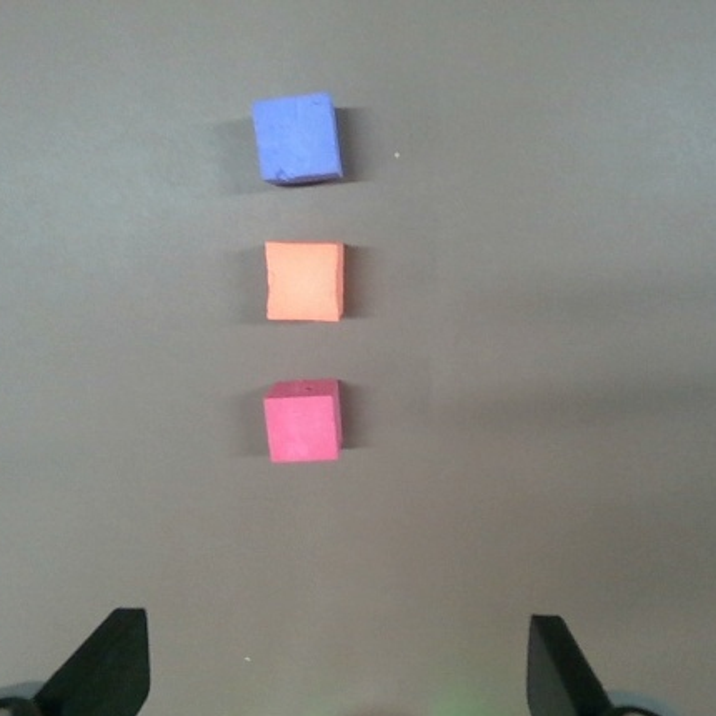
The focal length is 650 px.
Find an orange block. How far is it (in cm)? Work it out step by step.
Pixel: (303, 280)
Opposite edges: (305, 242), (305, 320)
Apparent size = 320 - 242 = 78 px
Actual size ≈ 6.4 cm
Distance = focal length × actual size / apparent size = 650 × 6.4 / 78 = 53.3 cm
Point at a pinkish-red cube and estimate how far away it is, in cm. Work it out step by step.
Pixel: (303, 420)
Opposite edges: (266, 423), (342, 419)
Apparent size = √((342 - 266)² + (423 - 419)²) = 76 px
Actual size ≈ 6.7 cm
Distance = focal length × actual size / apparent size = 650 × 6.7 / 76 = 57.3 cm
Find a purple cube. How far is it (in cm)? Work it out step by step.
Pixel: (297, 137)
Opposite edges: (292, 97), (302, 183)
Apparent size = √((302 - 292)² + (183 - 97)²) = 87 px
Actual size ≈ 6.3 cm
Distance = focal length × actual size / apparent size = 650 × 6.3 / 87 = 47.1 cm
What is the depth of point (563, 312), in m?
0.594
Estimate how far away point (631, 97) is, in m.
0.545
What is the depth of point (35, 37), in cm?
53.3
